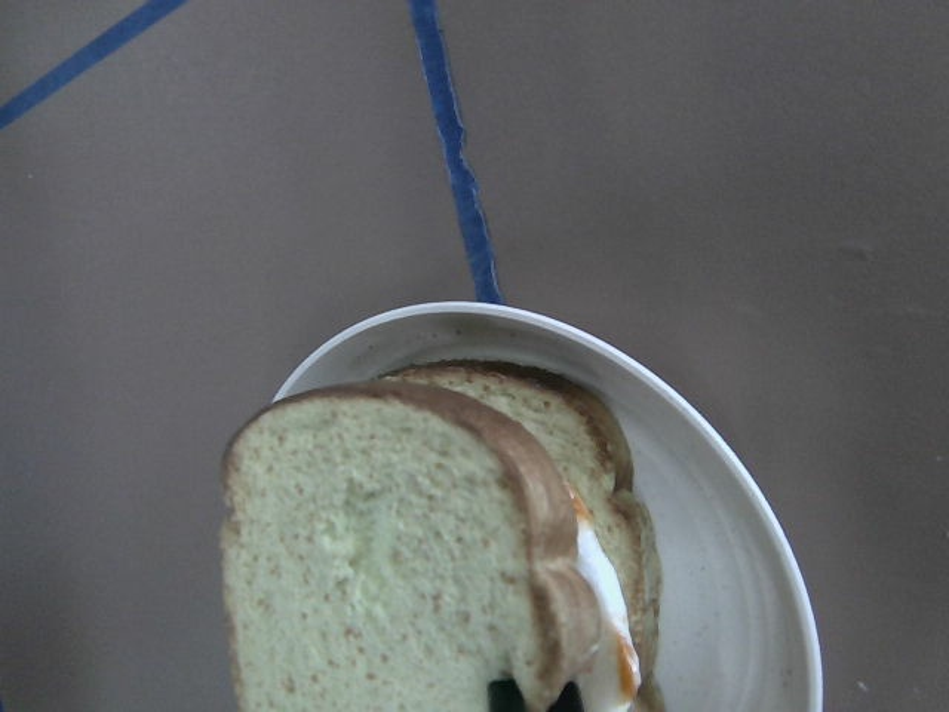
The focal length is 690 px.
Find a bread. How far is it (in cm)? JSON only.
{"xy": [401, 533], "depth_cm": 14.1}
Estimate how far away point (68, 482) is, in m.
0.358
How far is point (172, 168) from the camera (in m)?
0.293
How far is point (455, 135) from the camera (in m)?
0.230
